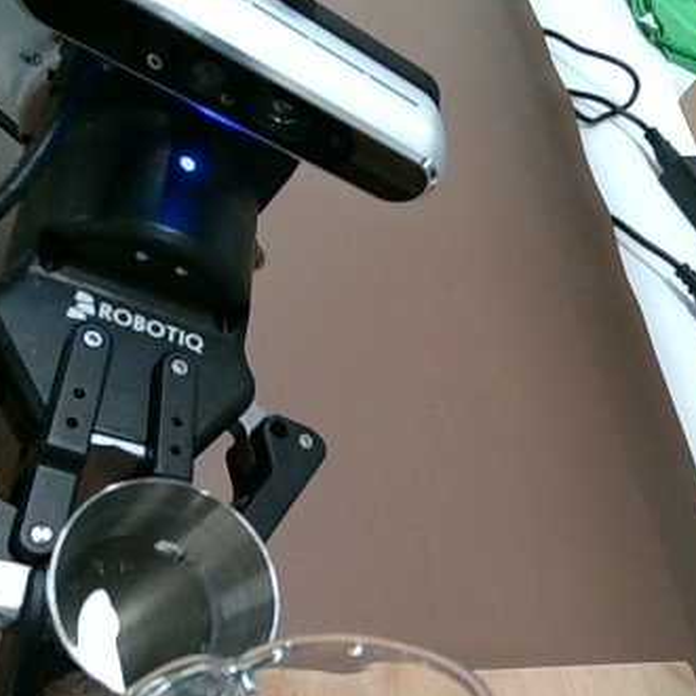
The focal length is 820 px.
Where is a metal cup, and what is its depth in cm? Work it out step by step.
Location: (163, 576)
Endpoints: (51, 611), (261, 540)
Size in pixels = sqrt((261 - 51)^2 + (611 - 540)^2) = 222 px
Actual size: about 5.1 cm
Depth = focal length * actual size / size in pixels = 820 * 5.1 / 222 = 18.8 cm
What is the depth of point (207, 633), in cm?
20.8
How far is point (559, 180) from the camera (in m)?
0.637
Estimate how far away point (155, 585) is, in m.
0.206
